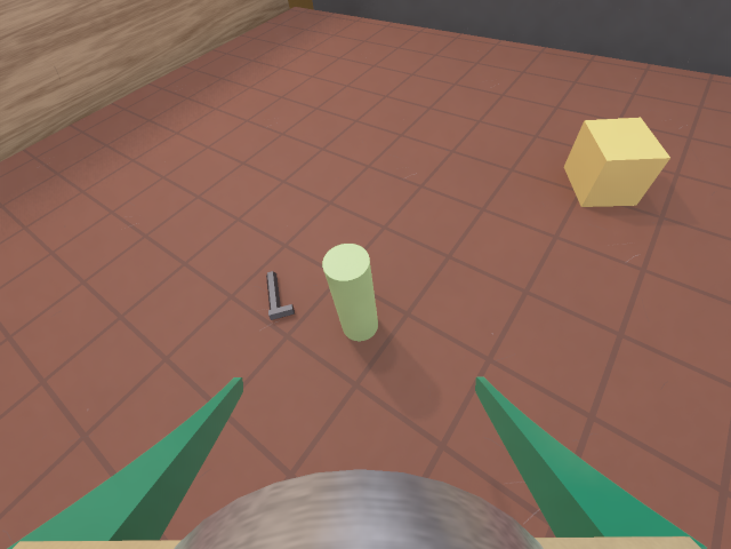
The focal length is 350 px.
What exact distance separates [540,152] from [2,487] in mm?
455

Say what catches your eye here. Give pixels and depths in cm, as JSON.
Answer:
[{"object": "hex key", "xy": [274, 299], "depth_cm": 24.6}, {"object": "block", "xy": [613, 161], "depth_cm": 24.4}, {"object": "cylinder", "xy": [352, 289], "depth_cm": 17.9}]

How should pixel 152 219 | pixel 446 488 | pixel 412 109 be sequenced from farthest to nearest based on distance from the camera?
pixel 412 109 → pixel 152 219 → pixel 446 488

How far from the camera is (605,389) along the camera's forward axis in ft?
0.645

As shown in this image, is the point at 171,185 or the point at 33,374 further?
the point at 171,185

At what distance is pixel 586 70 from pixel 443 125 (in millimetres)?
195

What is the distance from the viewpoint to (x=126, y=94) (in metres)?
0.500

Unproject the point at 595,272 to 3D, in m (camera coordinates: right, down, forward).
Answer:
(0.161, -0.001, 0.242)

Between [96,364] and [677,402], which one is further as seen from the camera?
[96,364]

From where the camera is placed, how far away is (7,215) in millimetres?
344

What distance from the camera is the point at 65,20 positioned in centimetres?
41.8

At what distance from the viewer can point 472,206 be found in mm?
291

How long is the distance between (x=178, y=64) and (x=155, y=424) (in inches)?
21.91

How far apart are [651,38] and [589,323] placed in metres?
0.432

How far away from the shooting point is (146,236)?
307 mm

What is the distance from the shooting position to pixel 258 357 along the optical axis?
22.8cm

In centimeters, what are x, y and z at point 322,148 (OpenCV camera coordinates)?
(-4.5, -13.1, 36.0)

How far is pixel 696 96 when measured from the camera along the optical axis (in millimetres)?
352
